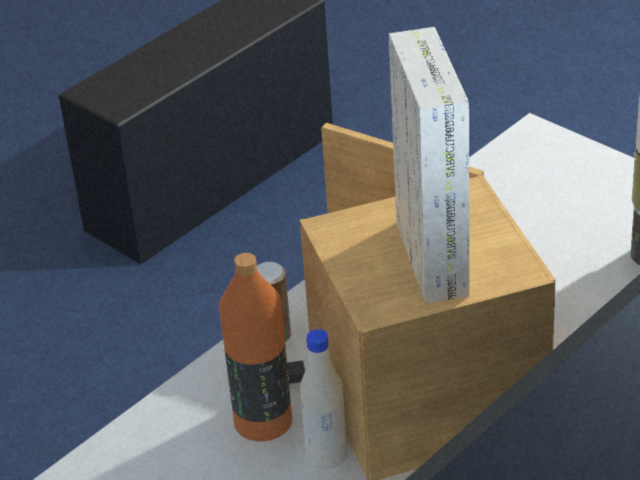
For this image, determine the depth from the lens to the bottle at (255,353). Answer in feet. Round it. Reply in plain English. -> Approximately 8 feet.
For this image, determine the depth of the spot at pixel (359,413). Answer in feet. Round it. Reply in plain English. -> Approximately 8 feet.
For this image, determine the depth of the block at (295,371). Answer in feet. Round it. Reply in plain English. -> Approximately 8 feet.
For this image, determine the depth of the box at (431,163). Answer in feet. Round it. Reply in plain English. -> Approximately 7 feet.
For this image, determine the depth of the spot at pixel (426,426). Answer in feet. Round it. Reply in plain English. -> Approximately 8 feet.
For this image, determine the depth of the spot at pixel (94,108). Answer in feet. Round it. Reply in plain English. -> Approximately 12 feet.
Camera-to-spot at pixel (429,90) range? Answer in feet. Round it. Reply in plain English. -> Depth: 7 feet.
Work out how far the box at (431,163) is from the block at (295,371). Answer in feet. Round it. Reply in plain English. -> I'd say 2 feet.
